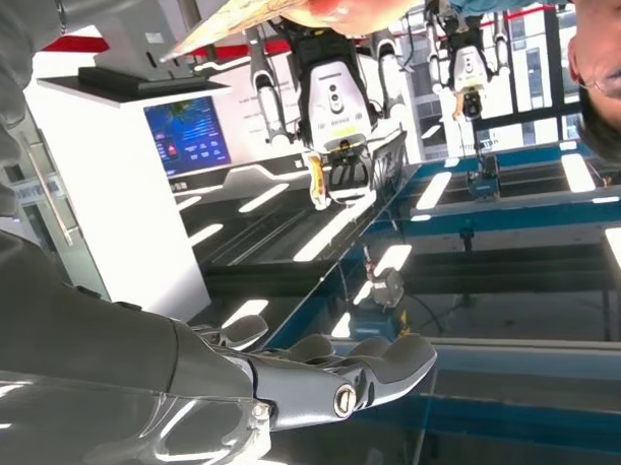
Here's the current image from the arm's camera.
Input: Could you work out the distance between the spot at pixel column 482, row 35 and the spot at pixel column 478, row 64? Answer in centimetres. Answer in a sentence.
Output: A straight line from the spot at pixel column 482, row 35 to the spot at pixel column 478, row 64 would be 26.0 centimetres long.
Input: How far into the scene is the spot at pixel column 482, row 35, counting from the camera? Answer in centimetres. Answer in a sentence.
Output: The spot at pixel column 482, row 35 sits 376.0 centimetres from the camera.
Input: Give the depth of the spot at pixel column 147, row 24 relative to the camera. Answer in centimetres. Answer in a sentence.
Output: In camera coordinates, the spot at pixel column 147, row 24 has a depth of 125.6 centimetres.
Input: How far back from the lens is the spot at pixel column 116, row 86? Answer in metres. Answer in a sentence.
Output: The distance from the camera to the spot at pixel column 116, row 86 is 1.187 metres.
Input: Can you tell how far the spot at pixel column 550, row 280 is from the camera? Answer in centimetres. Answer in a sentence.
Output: From where the picture was taken, the spot at pixel column 550, row 280 is about 299.6 centimetres away.
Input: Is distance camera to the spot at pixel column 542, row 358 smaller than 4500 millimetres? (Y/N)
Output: Y
